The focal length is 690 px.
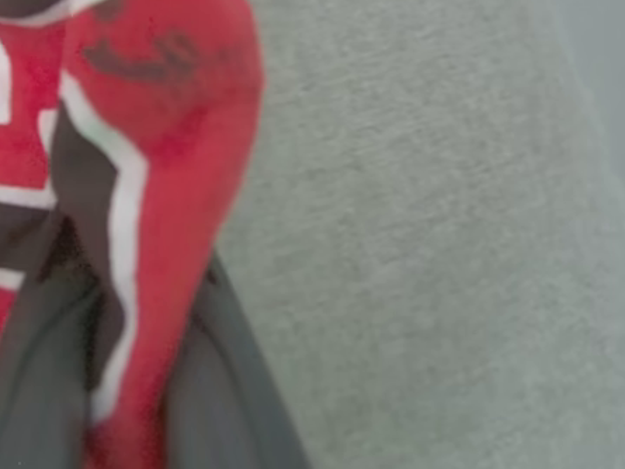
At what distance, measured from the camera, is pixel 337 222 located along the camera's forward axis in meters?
0.17

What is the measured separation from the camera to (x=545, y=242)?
0.20 metres

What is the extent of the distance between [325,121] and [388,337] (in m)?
0.05

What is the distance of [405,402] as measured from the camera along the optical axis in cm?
18.2

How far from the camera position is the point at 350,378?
17.5 centimetres

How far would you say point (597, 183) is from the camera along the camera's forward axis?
209mm

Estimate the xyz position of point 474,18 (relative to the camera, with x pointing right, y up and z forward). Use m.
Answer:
(0.042, 0.058, 0.196)

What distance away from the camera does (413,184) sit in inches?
7.23

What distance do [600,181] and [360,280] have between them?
76mm

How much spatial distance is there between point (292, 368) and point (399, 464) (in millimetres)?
35

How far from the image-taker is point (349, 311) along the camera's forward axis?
0.17m

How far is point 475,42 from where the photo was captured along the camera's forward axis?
0.641 feet

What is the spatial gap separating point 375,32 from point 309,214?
0.168ft

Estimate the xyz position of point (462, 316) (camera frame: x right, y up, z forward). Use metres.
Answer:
(0.035, -0.019, 0.189)

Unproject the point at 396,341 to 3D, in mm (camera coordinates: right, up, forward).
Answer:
(19, -25, 181)

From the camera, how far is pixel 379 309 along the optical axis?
179mm

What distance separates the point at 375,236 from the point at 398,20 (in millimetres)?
57
